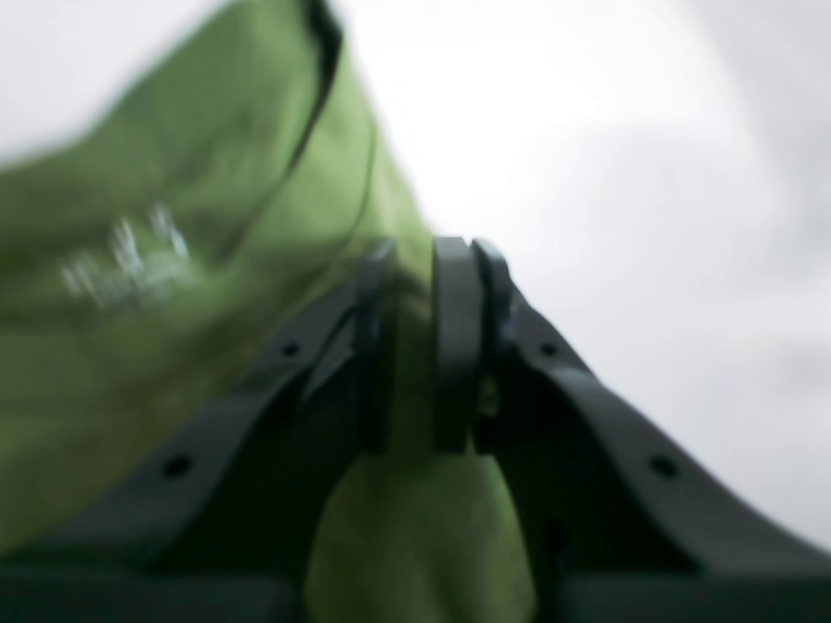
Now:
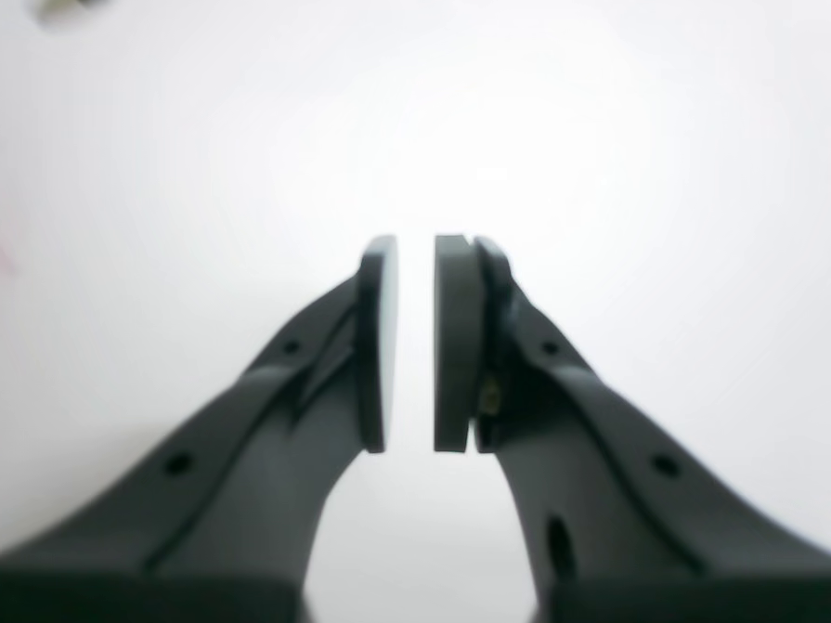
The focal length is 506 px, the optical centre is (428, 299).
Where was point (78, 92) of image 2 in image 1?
out of view
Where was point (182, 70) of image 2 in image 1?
out of view
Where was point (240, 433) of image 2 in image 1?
on the gripper
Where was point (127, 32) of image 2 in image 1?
out of view
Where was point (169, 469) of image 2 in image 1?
on the gripper
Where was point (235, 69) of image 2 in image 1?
out of view
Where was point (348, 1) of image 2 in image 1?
out of view
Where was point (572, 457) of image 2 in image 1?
on the gripper
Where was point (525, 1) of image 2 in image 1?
out of view
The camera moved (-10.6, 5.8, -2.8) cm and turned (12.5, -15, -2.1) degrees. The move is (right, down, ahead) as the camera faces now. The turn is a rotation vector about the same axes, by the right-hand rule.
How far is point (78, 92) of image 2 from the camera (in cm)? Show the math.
Same point in image 1: out of view, so can't triangulate
Depth: about 32.3 cm
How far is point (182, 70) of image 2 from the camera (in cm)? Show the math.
Same point in image 1: out of view, so can't triangulate
Depth: about 31.0 cm
